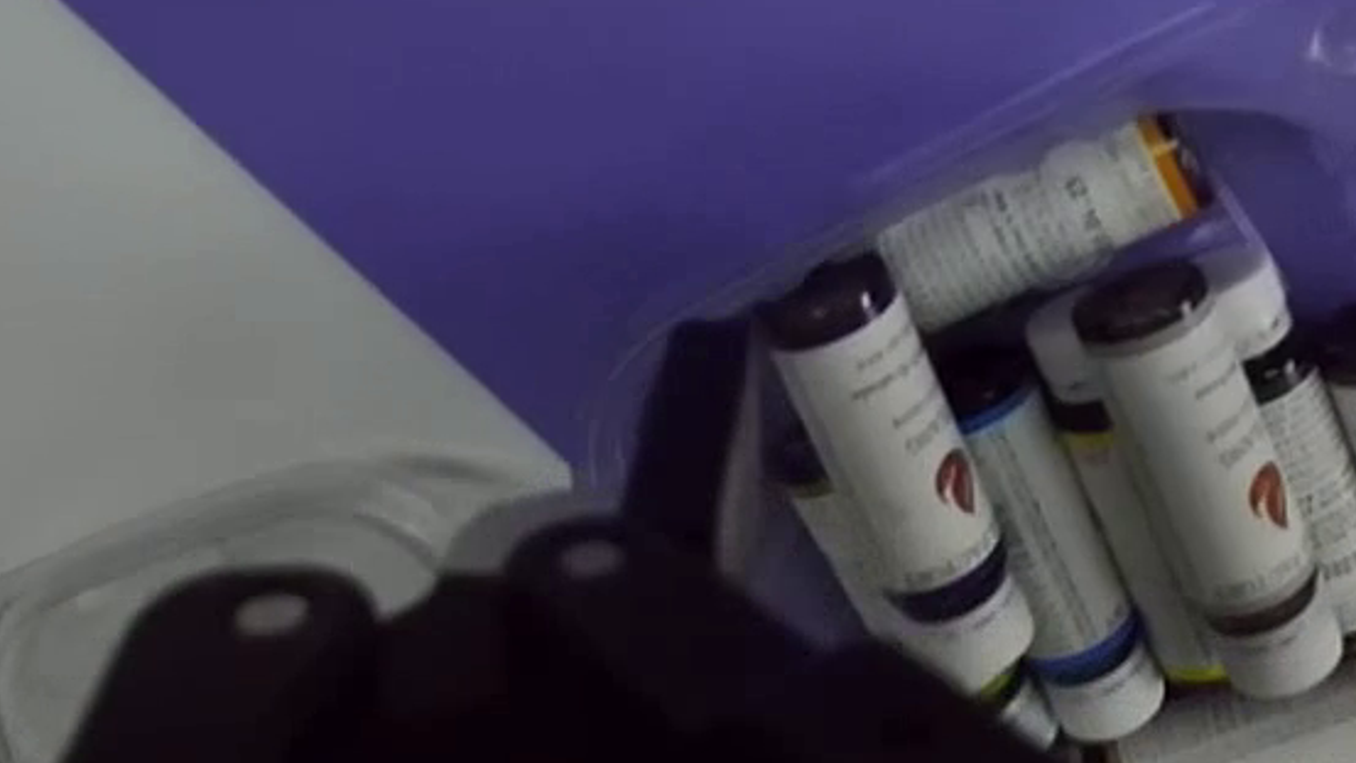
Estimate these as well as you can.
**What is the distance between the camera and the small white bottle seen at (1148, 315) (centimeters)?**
Maybe 28.6 cm.

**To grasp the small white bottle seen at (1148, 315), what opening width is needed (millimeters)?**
Approximately 22 mm.

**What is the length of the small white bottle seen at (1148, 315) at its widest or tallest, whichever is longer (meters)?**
I'd guess 0.079 m.

